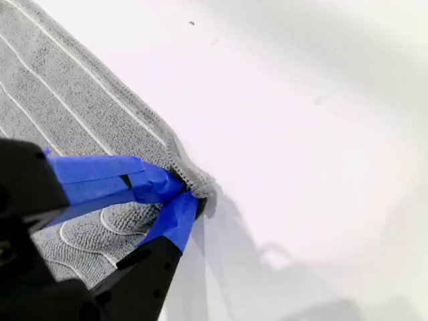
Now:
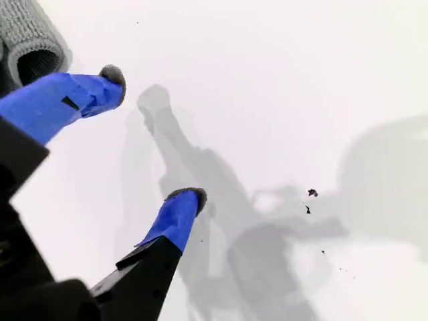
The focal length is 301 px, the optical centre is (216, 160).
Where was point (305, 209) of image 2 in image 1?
out of view
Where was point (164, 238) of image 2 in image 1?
on the gripper
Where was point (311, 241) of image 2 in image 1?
out of view
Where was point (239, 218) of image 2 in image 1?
out of view
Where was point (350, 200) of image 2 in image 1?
out of view
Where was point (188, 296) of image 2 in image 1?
out of view
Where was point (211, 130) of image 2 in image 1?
out of view
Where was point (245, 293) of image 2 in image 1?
out of view
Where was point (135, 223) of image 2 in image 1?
out of view
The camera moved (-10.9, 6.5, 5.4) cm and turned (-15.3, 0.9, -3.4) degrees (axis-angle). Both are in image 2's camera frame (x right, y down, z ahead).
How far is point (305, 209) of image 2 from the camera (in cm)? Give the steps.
In image 1: out of view, so can't triangulate
Estimated depth: about 14.3 cm
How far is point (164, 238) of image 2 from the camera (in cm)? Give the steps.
In image 1: it moves with the camera, so can't triangulate
Estimated depth: about 10.2 cm
